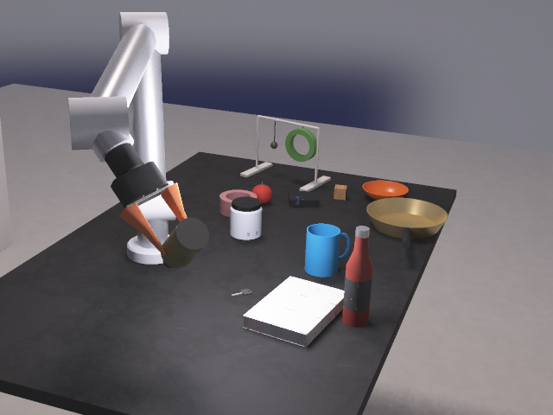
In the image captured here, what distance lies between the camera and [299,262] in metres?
2.06

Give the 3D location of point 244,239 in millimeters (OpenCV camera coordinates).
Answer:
(-88, 91, 2169)

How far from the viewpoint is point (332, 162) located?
581.7cm

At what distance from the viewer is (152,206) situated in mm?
1968

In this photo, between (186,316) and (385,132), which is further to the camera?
(385,132)

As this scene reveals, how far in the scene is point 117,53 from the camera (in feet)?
5.79

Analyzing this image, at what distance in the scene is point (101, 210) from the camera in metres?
4.79

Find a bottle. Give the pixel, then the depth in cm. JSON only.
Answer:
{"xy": [358, 282], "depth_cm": 171.1}

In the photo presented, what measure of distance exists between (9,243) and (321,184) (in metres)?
2.31

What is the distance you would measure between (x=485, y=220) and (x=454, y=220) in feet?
0.67

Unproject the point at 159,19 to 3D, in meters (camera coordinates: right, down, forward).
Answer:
(-0.288, -0.462, 1.905)

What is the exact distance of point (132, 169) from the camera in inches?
60.48

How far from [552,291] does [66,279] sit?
283.7 centimetres

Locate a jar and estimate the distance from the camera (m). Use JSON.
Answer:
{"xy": [245, 219], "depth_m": 2.145}

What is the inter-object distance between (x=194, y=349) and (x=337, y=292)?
38.6cm

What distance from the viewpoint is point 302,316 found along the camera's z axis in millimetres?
1730

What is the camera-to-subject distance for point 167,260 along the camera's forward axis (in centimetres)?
153.6

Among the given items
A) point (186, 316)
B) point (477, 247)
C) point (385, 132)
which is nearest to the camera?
point (186, 316)
